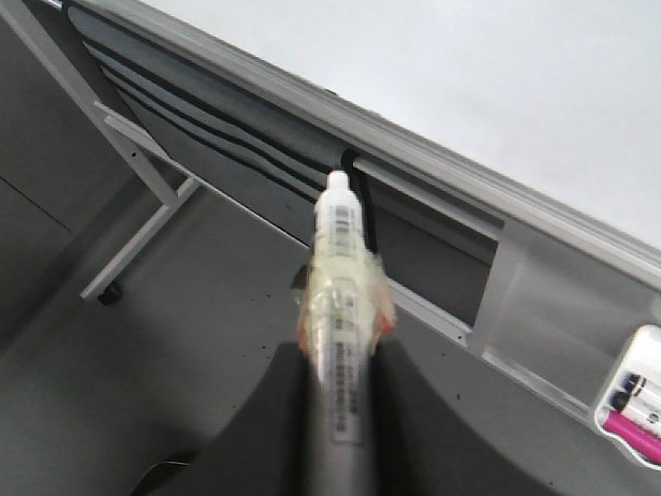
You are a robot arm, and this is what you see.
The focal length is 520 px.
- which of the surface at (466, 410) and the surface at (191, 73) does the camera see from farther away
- The surface at (466, 410).
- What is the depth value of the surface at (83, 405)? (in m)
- 1.149 m.
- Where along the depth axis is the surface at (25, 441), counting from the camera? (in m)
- 1.133 m.
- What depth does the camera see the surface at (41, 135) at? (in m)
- 0.966 m.
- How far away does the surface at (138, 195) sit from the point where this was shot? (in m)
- 1.241 m.
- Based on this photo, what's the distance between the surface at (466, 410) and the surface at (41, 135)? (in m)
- 0.937 m.
